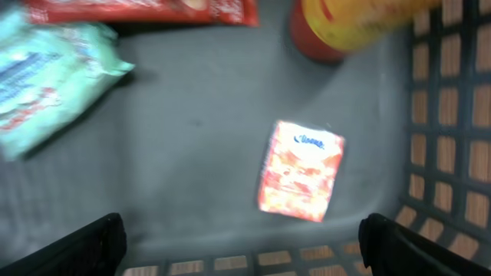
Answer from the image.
The red packet at <304, 156> measures 5 centimeters across.
The red packet at <304, 156> appears at a camera distance of 19 centimeters.
